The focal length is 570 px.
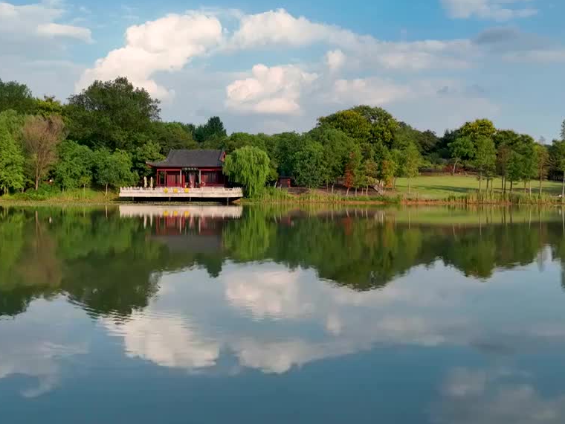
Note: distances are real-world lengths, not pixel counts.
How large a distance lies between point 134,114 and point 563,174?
47290mm

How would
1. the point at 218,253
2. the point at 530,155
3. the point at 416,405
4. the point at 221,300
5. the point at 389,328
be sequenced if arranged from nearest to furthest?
the point at 416,405
the point at 389,328
the point at 221,300
the point at 218,253
the point at 530,155

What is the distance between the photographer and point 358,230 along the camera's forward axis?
30.5 metres

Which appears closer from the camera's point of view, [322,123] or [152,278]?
[152,278]

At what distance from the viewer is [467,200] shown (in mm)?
52932

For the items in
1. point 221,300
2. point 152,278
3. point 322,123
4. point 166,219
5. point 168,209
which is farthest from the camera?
point 322,123

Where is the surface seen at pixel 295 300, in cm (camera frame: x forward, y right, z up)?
(1375, 31, -212)

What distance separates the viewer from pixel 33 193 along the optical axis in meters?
50.1

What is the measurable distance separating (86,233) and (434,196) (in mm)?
37907

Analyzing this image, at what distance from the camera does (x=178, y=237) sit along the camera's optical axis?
1039 inches

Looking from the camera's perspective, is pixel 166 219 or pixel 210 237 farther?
pixel 166 219

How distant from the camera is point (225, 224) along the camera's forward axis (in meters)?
33.1

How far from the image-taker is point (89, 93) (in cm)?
5888

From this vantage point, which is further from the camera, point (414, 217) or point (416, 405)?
point (414, 217)

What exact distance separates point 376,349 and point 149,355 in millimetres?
3962

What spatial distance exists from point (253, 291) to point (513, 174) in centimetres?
4755

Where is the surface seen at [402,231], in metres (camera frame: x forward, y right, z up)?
(29.85, 6.24, -1.02)

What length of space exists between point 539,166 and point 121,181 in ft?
133

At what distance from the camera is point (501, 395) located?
8308 millimetres

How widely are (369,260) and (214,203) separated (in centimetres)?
3266

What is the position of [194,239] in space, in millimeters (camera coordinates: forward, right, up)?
(26044, -4064, -1244)

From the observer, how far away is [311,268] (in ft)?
60.2

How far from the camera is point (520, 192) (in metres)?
59.4
